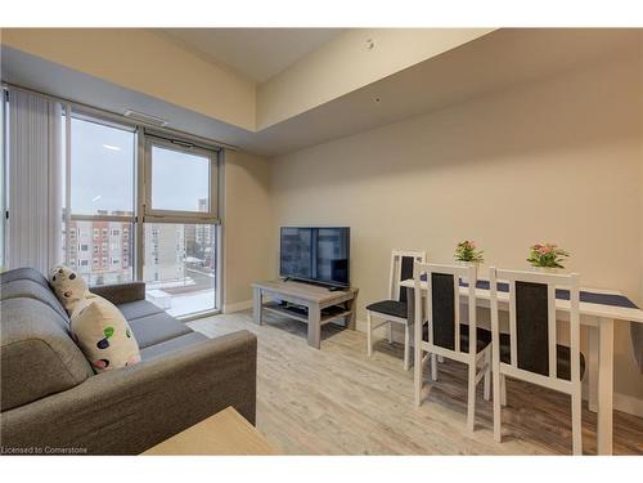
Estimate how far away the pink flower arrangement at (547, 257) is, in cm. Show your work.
Edges: (528, 254), (569, 257)
True size ≈ 28.6 cm
Size in pixels = sqrt((569 - 528)^2 + (257 - 254)^2) = 41 px
Focal length ≈ 260 px
Depth = focal length * true size / size in pixels = 260 * 28.6 / 41 = 181.4 cm
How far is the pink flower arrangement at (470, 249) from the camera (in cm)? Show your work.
Edges: (454, 251), (483, 251)
True size ≈ 23.5 cm
Size in pixels = 483 - 454 = 29 px
Depth = focal length * true size / size in pixels = 260 * 23.5 / 29 = 210.7 cm
